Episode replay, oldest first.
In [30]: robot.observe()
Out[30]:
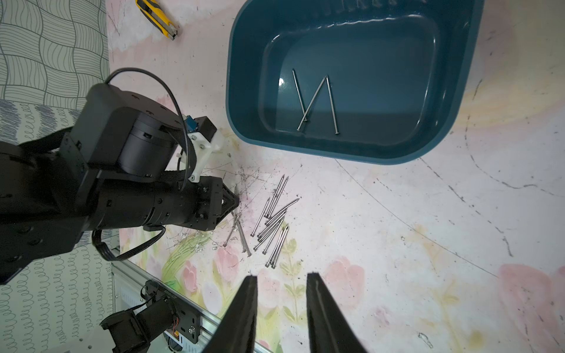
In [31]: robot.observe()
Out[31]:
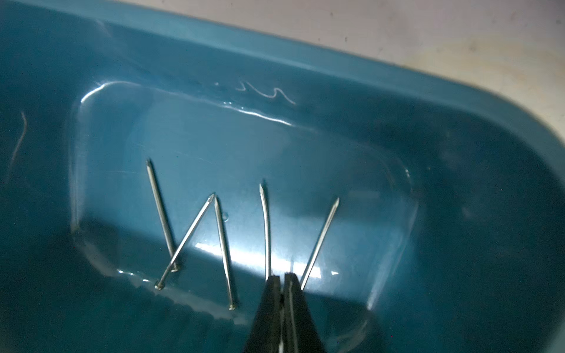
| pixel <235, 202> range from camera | 12.8 cm |
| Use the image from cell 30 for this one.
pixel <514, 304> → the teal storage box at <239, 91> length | 37.5 cm |
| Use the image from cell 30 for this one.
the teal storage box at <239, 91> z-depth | 27.3 cm |
